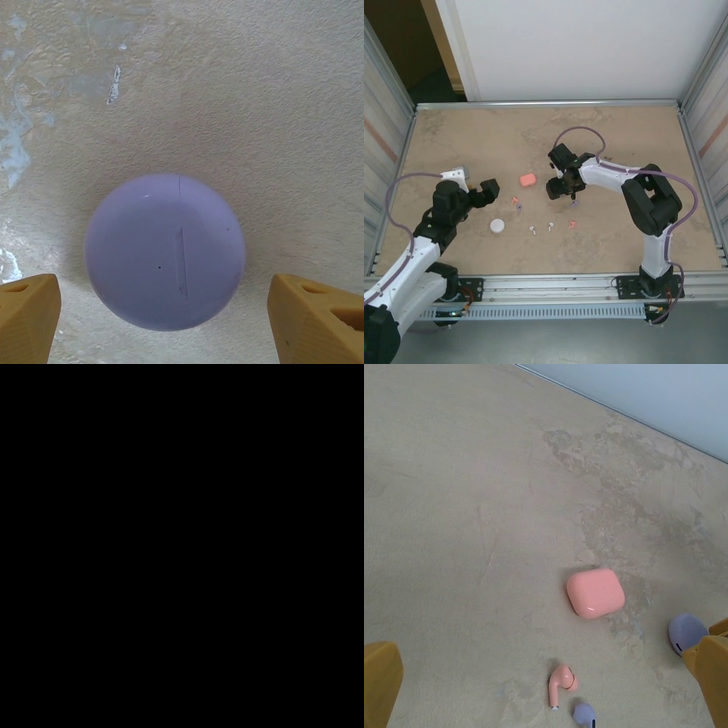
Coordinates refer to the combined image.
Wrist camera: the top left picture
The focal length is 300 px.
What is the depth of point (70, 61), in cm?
9.7
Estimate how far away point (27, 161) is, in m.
0.105
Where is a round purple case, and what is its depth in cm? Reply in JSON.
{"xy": [165, 251], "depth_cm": 8.4}
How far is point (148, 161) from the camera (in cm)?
10.1
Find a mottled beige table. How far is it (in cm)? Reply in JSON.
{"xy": [299, 113], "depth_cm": 9.4}
